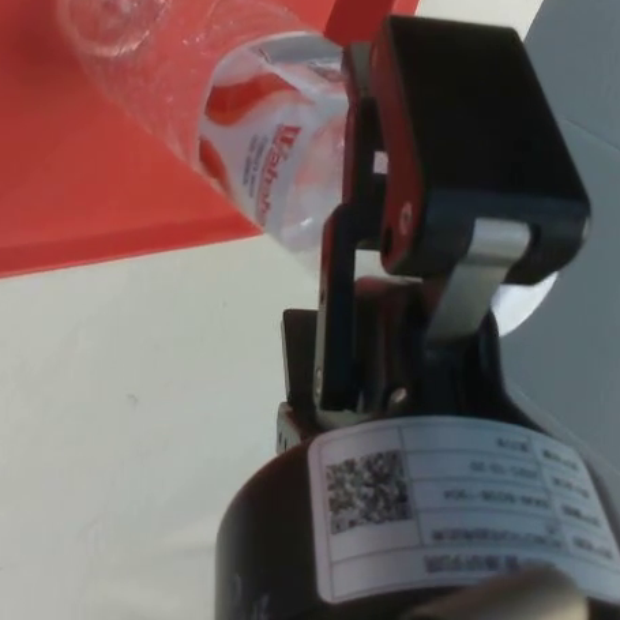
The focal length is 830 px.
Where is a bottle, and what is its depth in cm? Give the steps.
Location: (213, 67)
Edges: (168, 146), (285, 9)
Apparent size = √((285 - 168)² + (146 - 9)²) = 180 px
Real size ≈ 6.5 cm
Depth = focal length × real size / apparent size = 830 × 6.5 / 180 = 30.0 cm
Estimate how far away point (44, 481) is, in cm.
56.4
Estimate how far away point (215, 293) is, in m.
0.554
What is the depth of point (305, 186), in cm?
25.7
